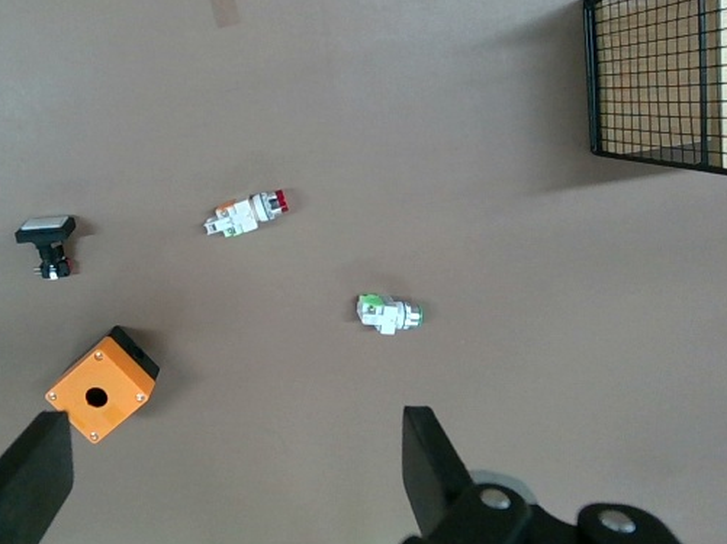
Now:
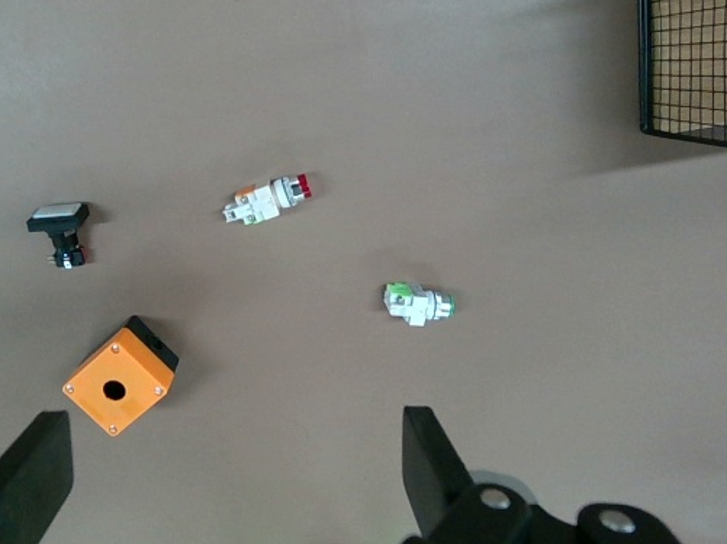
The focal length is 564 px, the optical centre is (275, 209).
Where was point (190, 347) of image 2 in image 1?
[171, 357]
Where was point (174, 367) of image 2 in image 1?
[155, 376]
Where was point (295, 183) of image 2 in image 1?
[273, 198]
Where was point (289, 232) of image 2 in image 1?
[267, 245]
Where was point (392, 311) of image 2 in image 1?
[364, 320]
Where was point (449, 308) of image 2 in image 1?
[417, 317]
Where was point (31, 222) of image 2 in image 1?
[19, 234]
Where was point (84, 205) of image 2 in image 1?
[71, 218]
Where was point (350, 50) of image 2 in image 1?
[324, 74]
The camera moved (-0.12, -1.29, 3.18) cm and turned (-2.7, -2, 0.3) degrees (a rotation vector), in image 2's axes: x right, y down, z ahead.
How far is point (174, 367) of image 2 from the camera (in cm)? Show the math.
In image 1: (155, 376)
Lens distortion: small
Corrected for the turn = (155, 376) rotated by (2.7, 2, -0.3) degrees = (178, 347)
Parallax in y = 347 - 367 = -20 px
Pixels from centre = 347 - 209 = 138 px
Depth = (focal length * move down - pixels from centre * move ahead) / parallax = (564 * (-1.29) - 138 * 3.18) / (-20) = (-727.56 - 438.84) / (-20) = -1166.4 / (-20) = 58.3 cm
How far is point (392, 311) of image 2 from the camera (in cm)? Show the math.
In image 1: (364, 320)
Lens distortion: small
Corrected for the turn = (364, 320) rotated by (2.7, 2, -0.3) degrees = (384, 293)
Parallax in y = 293 - 311 = -18 px
Pixels from centre = 293 - 209 = 84 px
Depth = (focal length * move down - pixels from centre * move ahead) / parallax = (564 * (-1.29) - 84 * 3.18) / (-18) = (-727.56 - 267.12) / (-18) = -994.68 / (-18) = 55.3 cm
